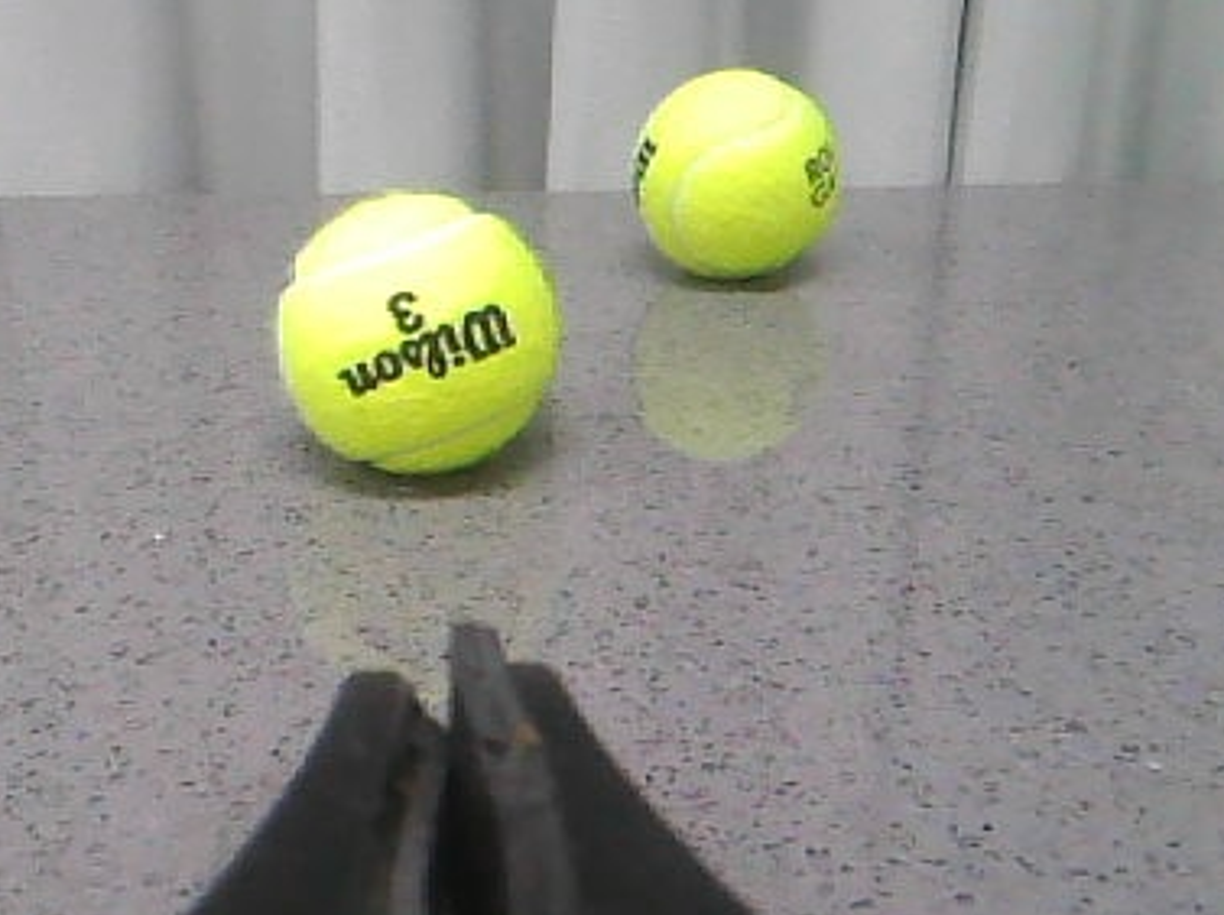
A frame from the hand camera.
I'd like to know the width of the yellow-green tennis ball.
a. 7.0 cm
b. 14.9 cm
a
How much distance separates the camera from the yellow-green tennis ball?
a. 3.7 cm
b. 37.7 cm
c. 17.3 cm
d. 8.0 cm
b
